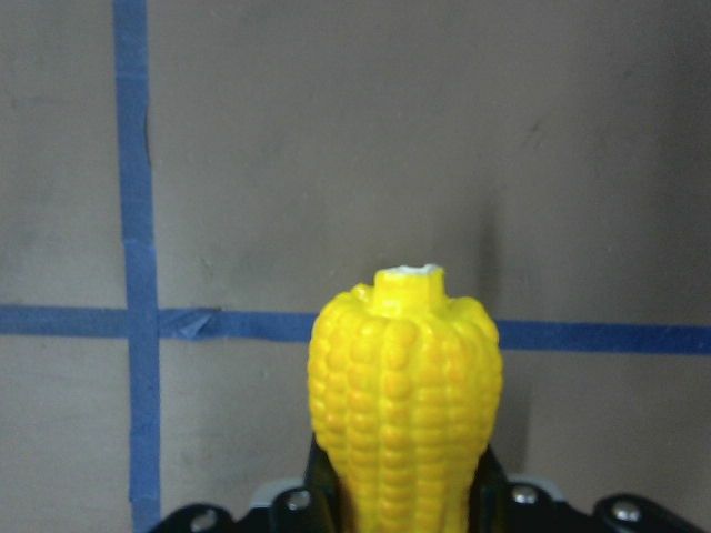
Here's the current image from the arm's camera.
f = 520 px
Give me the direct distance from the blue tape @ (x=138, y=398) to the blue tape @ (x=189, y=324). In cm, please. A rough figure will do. about 3 centimetres
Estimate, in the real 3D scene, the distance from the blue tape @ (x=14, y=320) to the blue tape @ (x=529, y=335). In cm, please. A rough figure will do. about 17 centimetres
